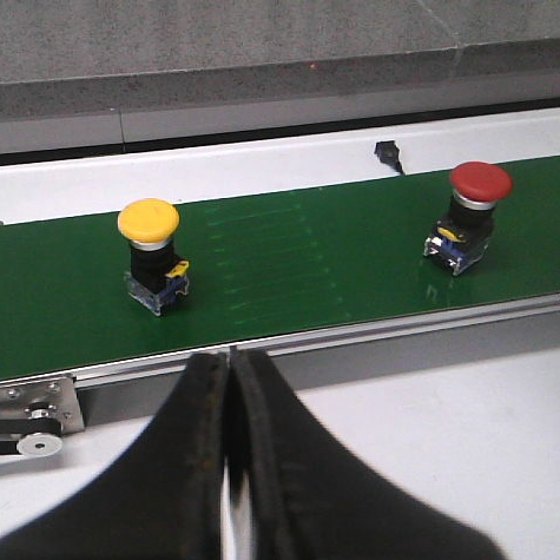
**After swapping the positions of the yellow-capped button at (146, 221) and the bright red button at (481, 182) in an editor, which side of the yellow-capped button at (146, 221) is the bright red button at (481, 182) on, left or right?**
left

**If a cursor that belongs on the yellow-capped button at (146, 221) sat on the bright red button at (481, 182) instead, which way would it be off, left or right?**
right

